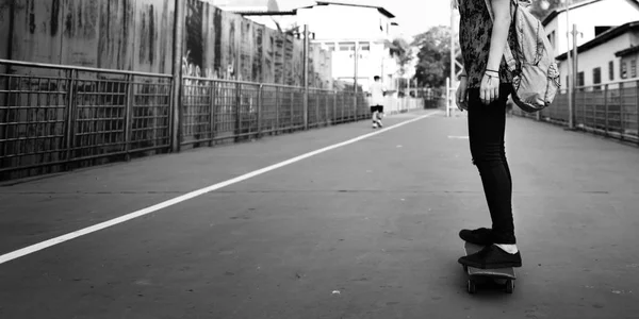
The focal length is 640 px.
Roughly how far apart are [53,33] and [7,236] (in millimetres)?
4677

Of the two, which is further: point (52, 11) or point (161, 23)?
point (161, 23)

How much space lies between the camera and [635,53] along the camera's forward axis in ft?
88.3

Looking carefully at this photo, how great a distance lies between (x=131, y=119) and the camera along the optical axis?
32.8 ft

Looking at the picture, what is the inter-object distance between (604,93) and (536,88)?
593 inches

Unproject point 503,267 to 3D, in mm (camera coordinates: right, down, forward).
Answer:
(859, 506, 3010)

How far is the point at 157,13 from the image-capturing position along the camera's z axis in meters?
11.3

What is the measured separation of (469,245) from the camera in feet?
11.3

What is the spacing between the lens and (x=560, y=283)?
10.5 ft

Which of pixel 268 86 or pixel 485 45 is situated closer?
pixel 485 45

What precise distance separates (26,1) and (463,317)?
7018mm

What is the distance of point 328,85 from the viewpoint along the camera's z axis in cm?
2809

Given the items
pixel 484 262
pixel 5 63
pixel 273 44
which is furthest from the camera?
pixel 273 44

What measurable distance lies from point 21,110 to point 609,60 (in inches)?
1189

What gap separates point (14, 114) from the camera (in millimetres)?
7457

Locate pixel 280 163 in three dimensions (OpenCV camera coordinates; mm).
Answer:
(-580, 56, 9602)

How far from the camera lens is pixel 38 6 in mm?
8008

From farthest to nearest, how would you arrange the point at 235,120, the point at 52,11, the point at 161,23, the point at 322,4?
the point at 322,4 → the point at 235,120 → the point at 161,23 → the point at 52,11

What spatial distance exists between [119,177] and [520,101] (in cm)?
594

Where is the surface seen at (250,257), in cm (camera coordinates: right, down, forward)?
(-41, 58, 380)

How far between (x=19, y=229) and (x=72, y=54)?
185 inches

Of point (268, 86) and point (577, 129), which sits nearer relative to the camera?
point (268, 86)

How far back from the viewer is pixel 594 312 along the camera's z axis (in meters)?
2.76
